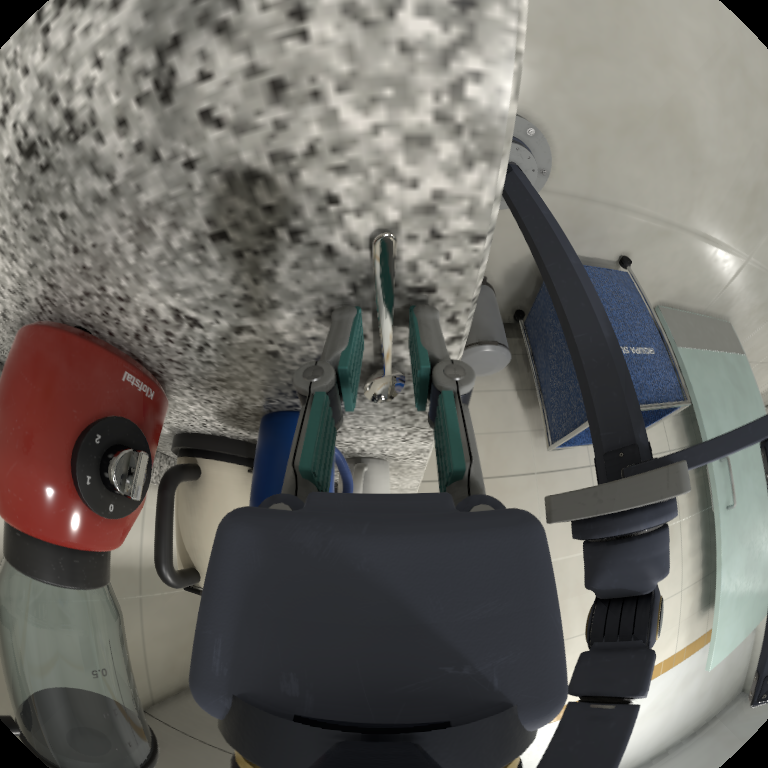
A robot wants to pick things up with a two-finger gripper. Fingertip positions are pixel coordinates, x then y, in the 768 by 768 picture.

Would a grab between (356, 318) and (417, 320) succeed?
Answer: No

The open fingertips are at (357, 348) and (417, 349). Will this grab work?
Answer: Yes

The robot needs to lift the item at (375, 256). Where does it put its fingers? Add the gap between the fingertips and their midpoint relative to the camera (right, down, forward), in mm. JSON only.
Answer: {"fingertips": [[364, 348], [412, 345]], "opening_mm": 27, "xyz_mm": [2, -20, 170]}

